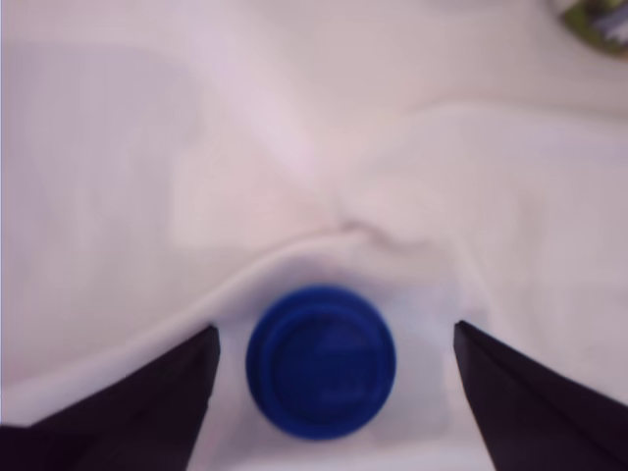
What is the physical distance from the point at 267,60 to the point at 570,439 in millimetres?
203

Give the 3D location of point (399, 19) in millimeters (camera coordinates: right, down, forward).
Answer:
(43, -111, 231)

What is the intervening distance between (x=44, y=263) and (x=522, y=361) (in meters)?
0.205

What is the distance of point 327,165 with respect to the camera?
227 mm

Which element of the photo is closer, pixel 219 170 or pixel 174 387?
pixel 174 387

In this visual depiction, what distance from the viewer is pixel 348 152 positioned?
228 mm

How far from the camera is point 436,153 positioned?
225 mm

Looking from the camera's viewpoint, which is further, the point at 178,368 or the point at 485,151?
the point at 485,151

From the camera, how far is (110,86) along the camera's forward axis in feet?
0.705

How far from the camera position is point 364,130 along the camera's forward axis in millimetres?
229

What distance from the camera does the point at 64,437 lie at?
69 mm

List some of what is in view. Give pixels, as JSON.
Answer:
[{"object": "blue coffee capsule", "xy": [322, 359]}]

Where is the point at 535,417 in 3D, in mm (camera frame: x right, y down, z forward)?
(44, 37, 89)

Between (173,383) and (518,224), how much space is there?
7.53 inches

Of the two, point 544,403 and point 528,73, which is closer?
point 544,403

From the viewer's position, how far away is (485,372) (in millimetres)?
110

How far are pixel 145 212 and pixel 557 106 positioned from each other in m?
0.217

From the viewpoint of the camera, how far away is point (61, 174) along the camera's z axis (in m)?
0.212
